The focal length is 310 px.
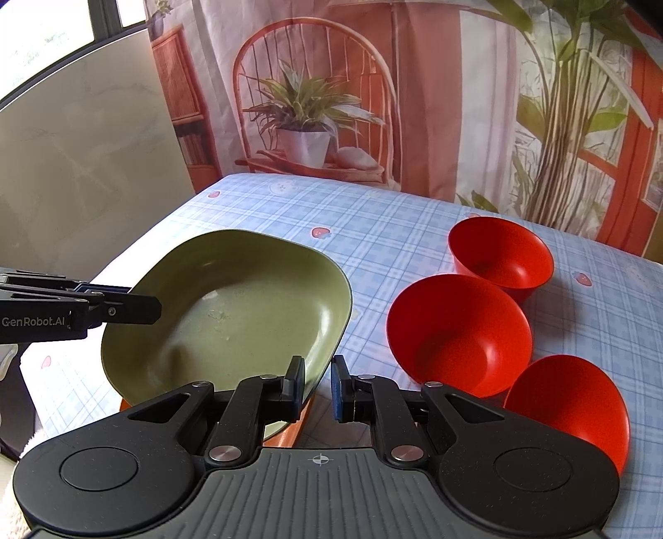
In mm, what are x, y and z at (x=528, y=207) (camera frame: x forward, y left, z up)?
(449, -381, 148)

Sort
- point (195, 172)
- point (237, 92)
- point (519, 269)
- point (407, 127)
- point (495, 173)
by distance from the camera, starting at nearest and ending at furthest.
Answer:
1. point (519, 269)
2. point (495, 173)
3. point (407, 127)
4. point (237, 92)
5. point (195, 172)

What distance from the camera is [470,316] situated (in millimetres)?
258

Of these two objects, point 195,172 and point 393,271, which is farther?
point 195,172

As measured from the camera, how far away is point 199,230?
0.479 metres

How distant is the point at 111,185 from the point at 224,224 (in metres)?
0.806

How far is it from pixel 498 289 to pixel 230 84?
2.434 feet

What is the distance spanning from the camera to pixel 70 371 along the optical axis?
298mm

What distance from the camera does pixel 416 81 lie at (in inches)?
16.59

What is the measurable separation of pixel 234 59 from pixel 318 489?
80.0 centimetres

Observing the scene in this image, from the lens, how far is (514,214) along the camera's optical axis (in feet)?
1.567

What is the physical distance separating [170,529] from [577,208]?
23.87 inches

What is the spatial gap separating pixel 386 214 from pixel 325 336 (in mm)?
310

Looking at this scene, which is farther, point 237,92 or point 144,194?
point 144,194

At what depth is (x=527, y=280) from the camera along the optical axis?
289 mm

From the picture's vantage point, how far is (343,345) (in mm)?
287

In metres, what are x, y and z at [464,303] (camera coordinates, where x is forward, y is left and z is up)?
(0.259, -0.133, -0.012)

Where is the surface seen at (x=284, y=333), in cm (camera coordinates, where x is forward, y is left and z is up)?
(18.1, 1.9, -2.6)

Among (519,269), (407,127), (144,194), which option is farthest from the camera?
(144,194)

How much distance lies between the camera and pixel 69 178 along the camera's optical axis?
0.787 metres

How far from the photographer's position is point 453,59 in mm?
356

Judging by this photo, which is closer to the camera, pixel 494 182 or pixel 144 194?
pixel 494 182

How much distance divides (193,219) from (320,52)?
1.307ft
